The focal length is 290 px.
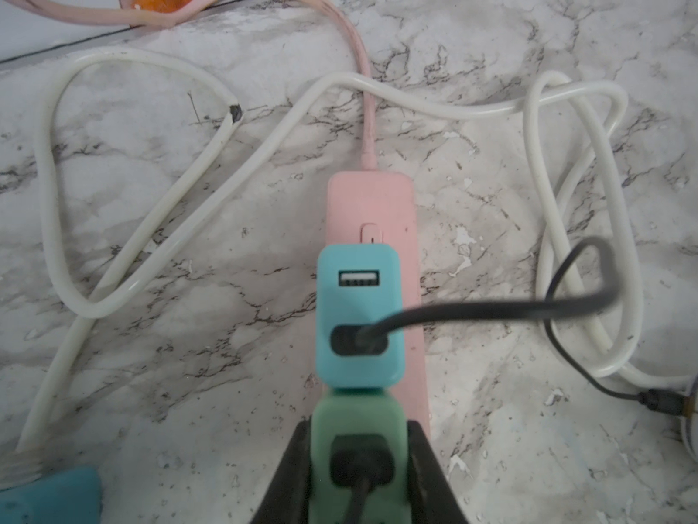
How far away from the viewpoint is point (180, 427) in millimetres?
139

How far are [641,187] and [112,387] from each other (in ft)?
1.08

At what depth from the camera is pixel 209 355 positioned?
5.87 inches

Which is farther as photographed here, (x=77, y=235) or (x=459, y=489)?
(x=77, y=235)

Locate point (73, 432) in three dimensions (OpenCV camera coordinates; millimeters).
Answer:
(-128, 74, 136)

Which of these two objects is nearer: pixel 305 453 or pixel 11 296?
pixel 305 453

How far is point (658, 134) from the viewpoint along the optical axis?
0.21m

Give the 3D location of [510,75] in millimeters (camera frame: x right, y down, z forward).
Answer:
(117, -126, 213)

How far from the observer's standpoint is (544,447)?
0.480ft

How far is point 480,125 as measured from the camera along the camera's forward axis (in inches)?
7.84

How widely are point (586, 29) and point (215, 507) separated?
38.2 cm

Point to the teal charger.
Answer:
(354,304)

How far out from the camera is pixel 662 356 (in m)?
0.16

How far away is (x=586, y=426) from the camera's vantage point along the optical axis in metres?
0.15

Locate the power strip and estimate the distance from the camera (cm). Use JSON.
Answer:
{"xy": [372, 204], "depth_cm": 13.5}

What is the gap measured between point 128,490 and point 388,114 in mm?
236

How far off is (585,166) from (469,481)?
19.1 cm

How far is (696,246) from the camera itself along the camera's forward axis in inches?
7.23

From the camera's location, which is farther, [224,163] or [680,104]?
[680,104]
